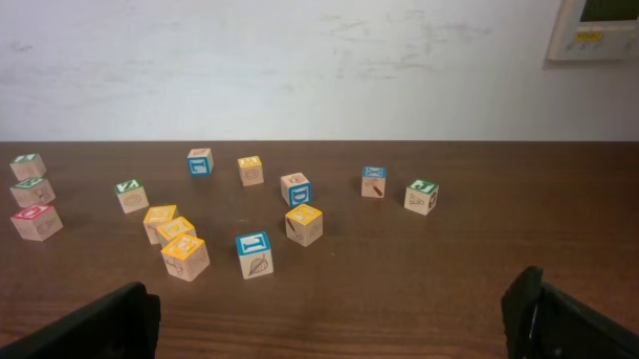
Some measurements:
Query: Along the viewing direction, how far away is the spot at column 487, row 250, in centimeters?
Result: Looks like 36.1 cm.
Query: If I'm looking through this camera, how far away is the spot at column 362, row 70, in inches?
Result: The depth is 22.1 in.
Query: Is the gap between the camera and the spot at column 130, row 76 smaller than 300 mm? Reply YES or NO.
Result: NO
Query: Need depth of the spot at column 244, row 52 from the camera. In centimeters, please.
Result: Looks like 55.6 cm.
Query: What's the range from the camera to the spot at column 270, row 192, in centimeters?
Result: The spot at column 270, row 192 sits about 47.3 cm away.
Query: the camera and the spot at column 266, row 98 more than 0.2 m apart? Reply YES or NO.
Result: YES
